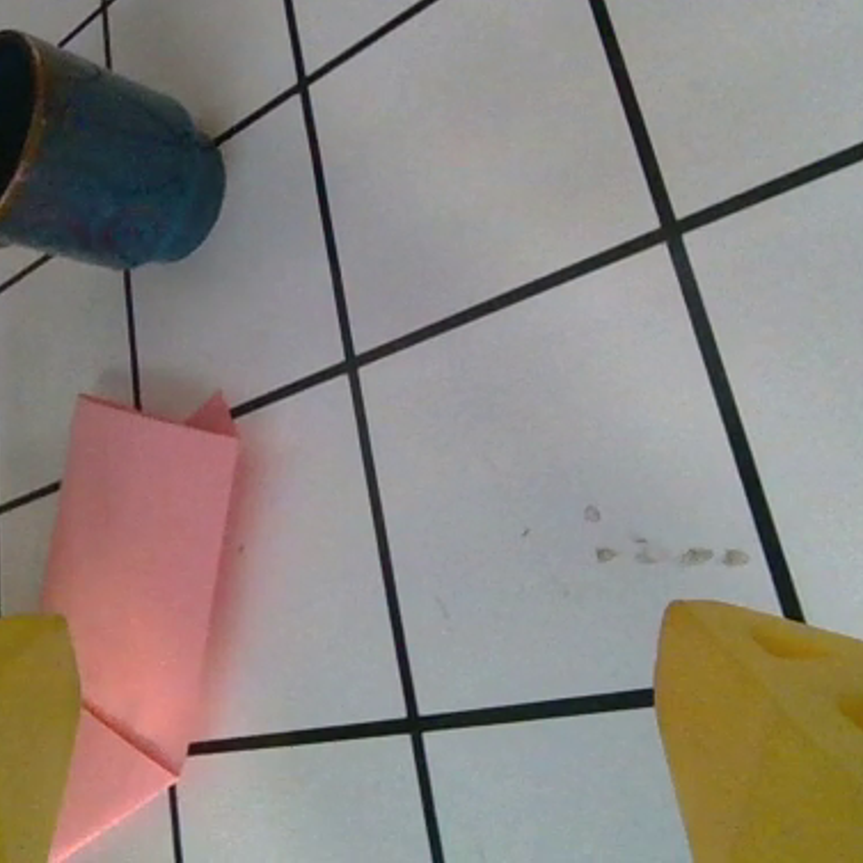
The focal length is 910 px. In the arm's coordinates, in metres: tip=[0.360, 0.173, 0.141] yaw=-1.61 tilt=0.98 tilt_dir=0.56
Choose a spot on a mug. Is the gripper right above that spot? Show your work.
Mug: pixel (62, 159)
Going straight down, the gripper lands at: (761, 620)
Error right in the picture ≈ -0.153 m
Error up in the picture ≈ 0.130 m
Picture right, in the arm's axes = (cos(yaw), sin(yaw)) = (cos(-1.61), sin(-1.61)) = (-0.039, -0.999)
Picture up, in the arm's axes = (-sin(yaw), cos(yaw)) = (0.999, -0.039)
Move = error right * picture right + error up * picture up = -0.153 * (-0.039, -0.999) + 0.130 * (0.999, -0.039) = (0.136, 0.148) m
Goal = tip + move = (0.360, 0.173) + (0.136, 0.148) = (0.496, 0.321) m
Distance to move = sqrt(0.136^2 + 0.148^2) = 0.201 m
Lined up (within 0.02 m)? 0.201 >= 0.02, so no
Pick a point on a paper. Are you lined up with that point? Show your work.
Paper: pixel (149, 484)
Going straight down, the gripper lands at: (761, 620)
Error right in the picture ≈ -0.180 m
Error up in the picture ≈ 0.043 m
Picture right, in the arm's axes = (cos(yaw), sin(yaw)) = (cos(-1.61), sin(-1.61)) = (-0.039, -0.999)
Picture up, in the arm's axes = (-sin(yaw), cos(yaw)) = (0.999, -0.039)
Move = error right * picture right + error up * picture up = -0.180 * (-0.039, -0.999) + 0.043 * (0.999, -0.039) = (0.050, 0.178) m
Goal = tip + move = (0.360, 0.173) + (0.050, 0.178) = (0.410, 0.351) m
Distance to move = sqrt(0.050^2 + 0.178^2) = 0.185 m
Lined up (within 0.02 m)? 0.185 >= 0.02, so no
